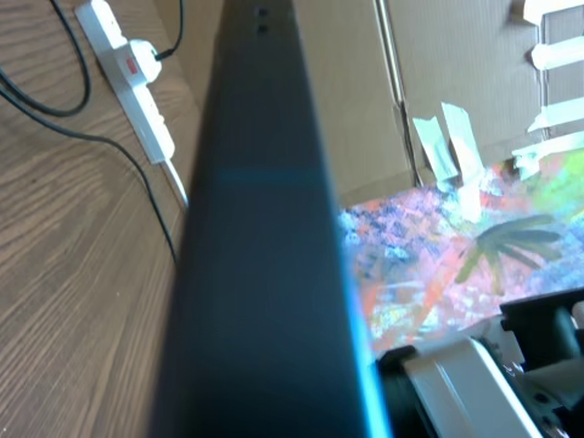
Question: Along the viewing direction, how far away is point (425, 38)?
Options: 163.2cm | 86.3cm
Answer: 86.3cm

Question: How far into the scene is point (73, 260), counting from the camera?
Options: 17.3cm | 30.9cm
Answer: 30.9cm

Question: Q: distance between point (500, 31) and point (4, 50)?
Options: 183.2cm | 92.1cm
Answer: 92.1cm

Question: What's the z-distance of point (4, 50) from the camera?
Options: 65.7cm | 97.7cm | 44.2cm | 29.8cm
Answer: 29.8cm

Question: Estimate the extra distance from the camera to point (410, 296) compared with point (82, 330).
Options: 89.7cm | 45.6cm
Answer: 89.7cm

